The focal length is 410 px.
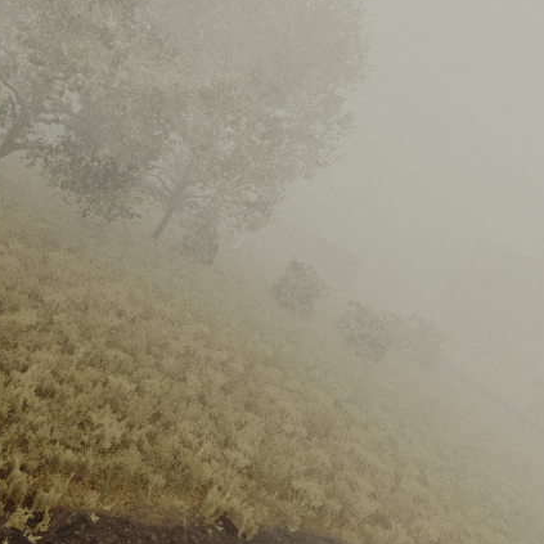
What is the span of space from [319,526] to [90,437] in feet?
15.7

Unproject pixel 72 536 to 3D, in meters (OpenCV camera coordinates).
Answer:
(-2.63, 3.42, 5.70)

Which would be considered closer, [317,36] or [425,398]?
[317,36]

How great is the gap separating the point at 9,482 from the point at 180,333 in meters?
7.68

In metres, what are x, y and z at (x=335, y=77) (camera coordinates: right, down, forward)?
(3.32, -10.41, 21.03)

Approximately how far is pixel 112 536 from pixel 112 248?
43.3 ft

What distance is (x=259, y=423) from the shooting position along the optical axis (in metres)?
10.5

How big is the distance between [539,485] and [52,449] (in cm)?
1850

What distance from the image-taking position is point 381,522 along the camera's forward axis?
985 cm

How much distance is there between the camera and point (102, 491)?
6555 mm

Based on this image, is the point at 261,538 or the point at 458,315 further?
the point at 458,315

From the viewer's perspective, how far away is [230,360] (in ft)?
42.5

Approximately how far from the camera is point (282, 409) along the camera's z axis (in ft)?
38.3

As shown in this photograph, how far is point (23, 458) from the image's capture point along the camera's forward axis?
6.08m

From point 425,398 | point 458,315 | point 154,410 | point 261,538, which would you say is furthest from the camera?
point 458,315

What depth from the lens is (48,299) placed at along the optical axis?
1025cm

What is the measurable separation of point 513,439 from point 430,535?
16286 millimetres

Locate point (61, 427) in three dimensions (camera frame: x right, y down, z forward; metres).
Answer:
(-3.52, 2.53, 7.01)

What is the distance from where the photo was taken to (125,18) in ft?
41.4

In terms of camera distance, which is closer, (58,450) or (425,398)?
(58,450)

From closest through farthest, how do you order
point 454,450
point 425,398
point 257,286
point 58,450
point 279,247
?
1. point 58,450
2. point 454,450
3. point 425,398
4. point 257,286
5. point 279,247
